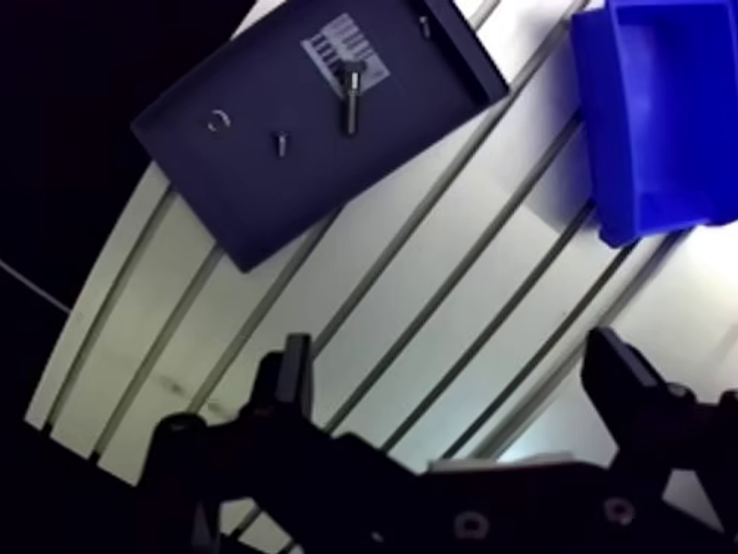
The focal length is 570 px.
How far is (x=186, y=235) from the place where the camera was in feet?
1.257

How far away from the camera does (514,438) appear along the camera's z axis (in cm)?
44.9

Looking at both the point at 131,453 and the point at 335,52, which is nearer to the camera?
the point at 335,52

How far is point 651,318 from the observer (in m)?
0.420

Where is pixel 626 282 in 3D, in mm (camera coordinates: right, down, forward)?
(206, 4, 420)

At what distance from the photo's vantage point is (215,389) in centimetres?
42.6

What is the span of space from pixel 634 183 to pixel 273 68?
0.238 metres

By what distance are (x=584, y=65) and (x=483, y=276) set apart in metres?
0.168

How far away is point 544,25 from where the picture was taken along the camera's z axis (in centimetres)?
34.8

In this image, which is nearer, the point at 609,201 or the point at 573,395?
the point at 609,201

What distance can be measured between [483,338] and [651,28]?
272 mm

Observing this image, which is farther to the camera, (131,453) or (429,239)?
(131,453)

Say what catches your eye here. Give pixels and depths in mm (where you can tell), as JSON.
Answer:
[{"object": "ring", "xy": [221, 120]}, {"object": "empty blue bin", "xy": [673, 90], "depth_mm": 363}, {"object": "small screw", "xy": [280, 145], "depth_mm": 356}, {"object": "dark rectangular tray", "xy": [264, 199], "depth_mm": 373}]

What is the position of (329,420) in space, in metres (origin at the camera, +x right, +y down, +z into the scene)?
(-0.032, 0.116, 0.446)

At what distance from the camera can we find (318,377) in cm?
42.7

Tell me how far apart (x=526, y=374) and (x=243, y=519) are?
0.285m

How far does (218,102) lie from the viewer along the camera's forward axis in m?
0.349

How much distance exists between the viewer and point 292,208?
1.230ft
